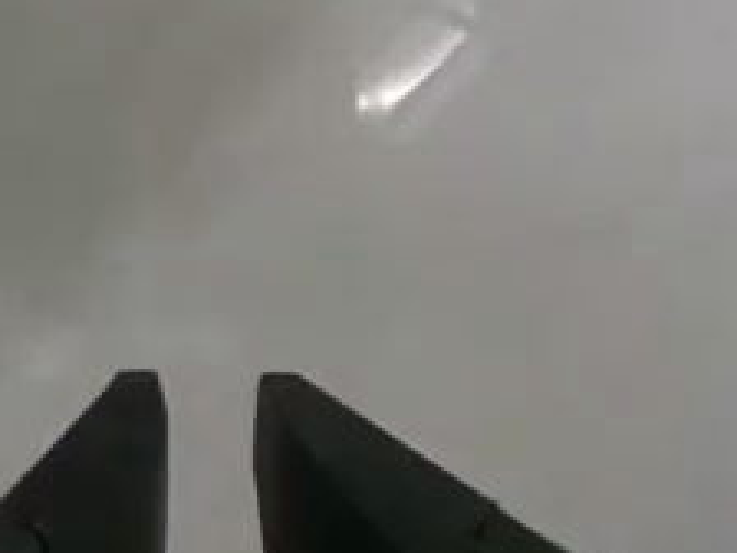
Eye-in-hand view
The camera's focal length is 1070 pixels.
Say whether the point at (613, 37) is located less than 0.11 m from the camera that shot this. No.
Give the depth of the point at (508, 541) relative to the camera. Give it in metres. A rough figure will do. Roughly 0.07 m.
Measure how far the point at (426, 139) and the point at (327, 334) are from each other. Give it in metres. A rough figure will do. Roughly 0.04 m.
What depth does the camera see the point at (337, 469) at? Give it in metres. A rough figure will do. Roughly 0.08 m.
